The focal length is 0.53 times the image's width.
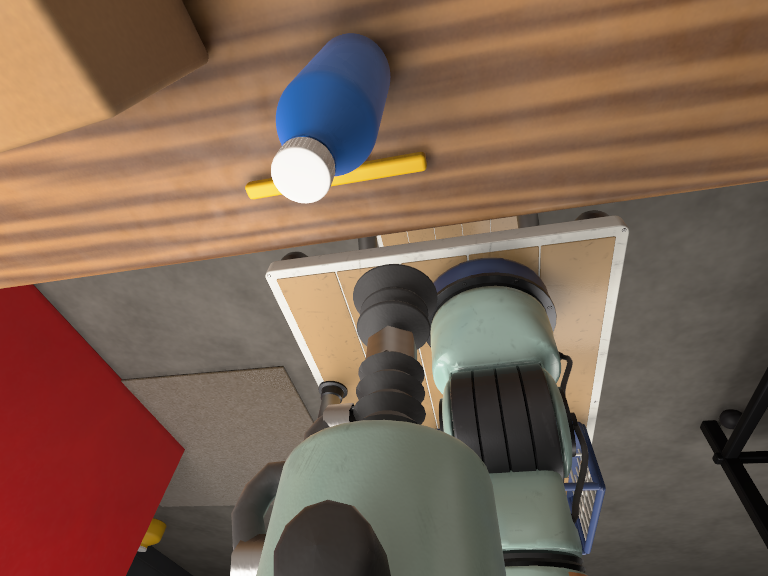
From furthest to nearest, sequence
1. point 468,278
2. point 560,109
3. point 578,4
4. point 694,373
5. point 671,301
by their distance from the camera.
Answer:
point 694,373 → point 671,301 → point 468,278 → point 560,109 → point 578,4

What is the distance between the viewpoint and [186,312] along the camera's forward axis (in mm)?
2041

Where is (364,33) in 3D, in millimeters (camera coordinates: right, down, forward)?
(-19, -246, 408)

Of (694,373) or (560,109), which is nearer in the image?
(560,109)

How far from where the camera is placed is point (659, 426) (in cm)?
233.6

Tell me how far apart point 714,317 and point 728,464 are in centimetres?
83.5

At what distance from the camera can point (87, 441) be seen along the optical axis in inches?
85.42

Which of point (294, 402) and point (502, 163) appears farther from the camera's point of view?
point (294, 402)

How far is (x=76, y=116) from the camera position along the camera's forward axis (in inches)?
11.69

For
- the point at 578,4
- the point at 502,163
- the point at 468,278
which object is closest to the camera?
the point at 578,4

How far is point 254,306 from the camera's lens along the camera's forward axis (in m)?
1.980

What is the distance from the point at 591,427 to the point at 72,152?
0.890 meters

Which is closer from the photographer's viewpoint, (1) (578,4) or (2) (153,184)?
(1) (578,4)

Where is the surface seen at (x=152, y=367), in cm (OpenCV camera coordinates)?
(-128.4, 44.1, 234.1)

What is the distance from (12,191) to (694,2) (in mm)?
793

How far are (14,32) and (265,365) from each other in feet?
6.920

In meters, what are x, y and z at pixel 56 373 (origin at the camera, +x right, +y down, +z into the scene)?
(-1.591, 0.415, 2.050)

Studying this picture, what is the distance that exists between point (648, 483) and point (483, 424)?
3061 mm

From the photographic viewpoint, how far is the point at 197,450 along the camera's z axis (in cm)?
286.6

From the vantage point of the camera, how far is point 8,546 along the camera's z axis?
1764 millimetres

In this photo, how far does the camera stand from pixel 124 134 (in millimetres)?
492

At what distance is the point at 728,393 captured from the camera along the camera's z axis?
83.42 inches

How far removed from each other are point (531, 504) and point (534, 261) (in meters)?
0.289
